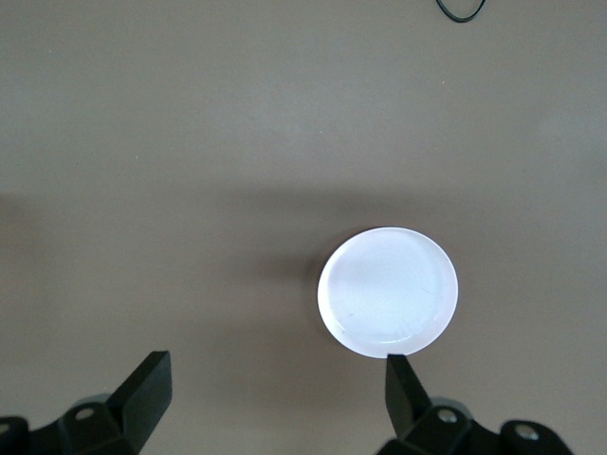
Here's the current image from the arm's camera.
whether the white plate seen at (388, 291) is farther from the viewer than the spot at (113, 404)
Yep.
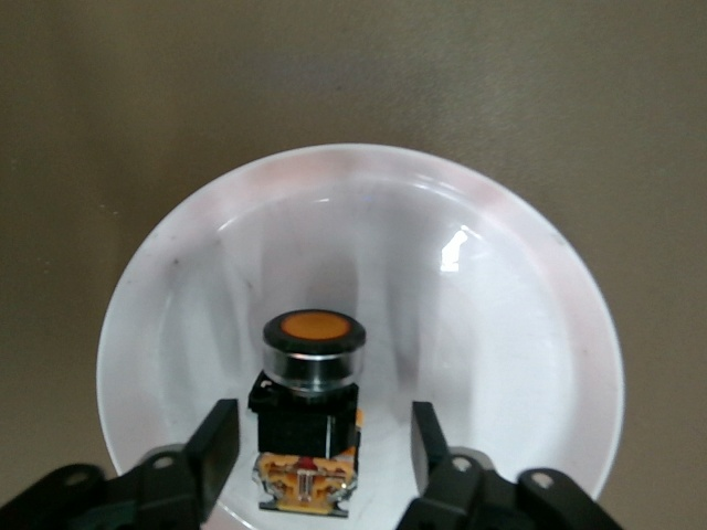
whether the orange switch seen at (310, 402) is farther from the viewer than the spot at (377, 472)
Nope.
